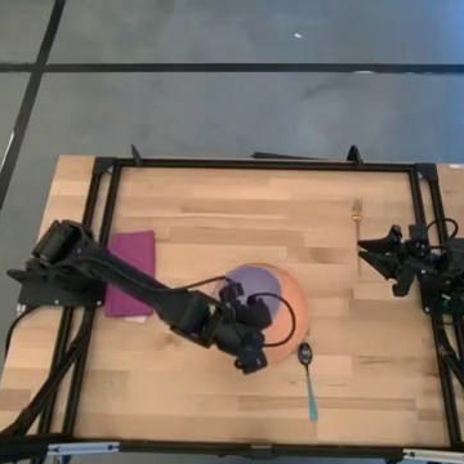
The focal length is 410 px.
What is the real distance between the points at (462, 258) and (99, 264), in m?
0.65
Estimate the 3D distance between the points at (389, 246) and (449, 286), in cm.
17.0
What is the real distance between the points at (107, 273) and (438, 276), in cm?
65.0
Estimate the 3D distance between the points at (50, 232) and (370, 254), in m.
0.61
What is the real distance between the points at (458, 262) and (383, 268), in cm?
14.2
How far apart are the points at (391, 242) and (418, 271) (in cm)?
8.2
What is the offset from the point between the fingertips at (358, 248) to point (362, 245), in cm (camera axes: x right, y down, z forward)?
1.3, -0.5, 1.7
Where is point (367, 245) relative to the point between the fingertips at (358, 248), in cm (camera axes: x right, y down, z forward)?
2.4, -0.5, 1.6
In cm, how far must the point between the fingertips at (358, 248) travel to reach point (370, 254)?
3.4
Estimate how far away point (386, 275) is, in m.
0.86
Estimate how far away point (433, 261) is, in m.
0.85
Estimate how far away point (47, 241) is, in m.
0.68
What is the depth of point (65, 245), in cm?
68.4
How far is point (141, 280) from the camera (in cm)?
67.4
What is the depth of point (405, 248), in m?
0.87
